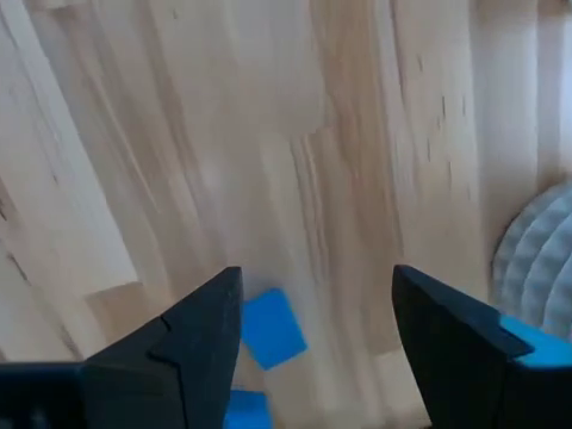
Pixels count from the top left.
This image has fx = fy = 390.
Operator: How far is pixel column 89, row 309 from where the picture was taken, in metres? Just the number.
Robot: 0.224
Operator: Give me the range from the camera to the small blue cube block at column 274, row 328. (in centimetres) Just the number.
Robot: 22.9
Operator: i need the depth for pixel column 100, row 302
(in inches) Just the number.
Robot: 8.8
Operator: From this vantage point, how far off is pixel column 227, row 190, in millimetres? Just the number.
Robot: 219
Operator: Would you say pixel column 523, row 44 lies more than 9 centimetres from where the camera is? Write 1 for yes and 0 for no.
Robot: 1
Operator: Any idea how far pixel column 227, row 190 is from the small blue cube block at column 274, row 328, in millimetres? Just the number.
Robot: 86
